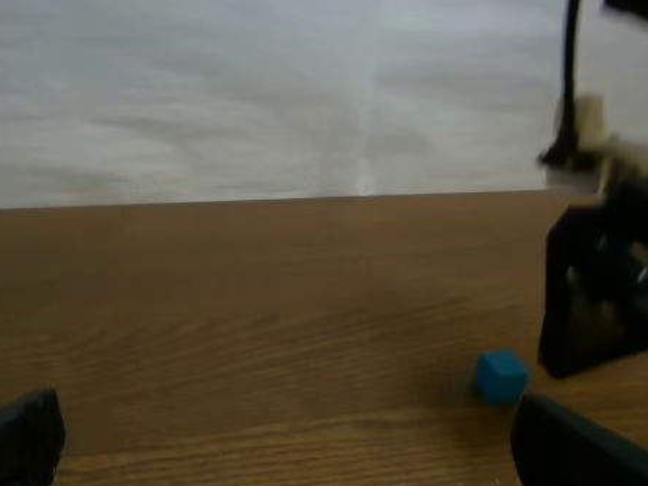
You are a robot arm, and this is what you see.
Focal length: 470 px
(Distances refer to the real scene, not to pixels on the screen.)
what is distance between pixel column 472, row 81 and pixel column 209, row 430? Straight line: 570 mm.
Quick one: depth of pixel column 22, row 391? Its depth is about 314 mm.
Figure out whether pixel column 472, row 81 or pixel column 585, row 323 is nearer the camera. Pixel column 585, row 323.
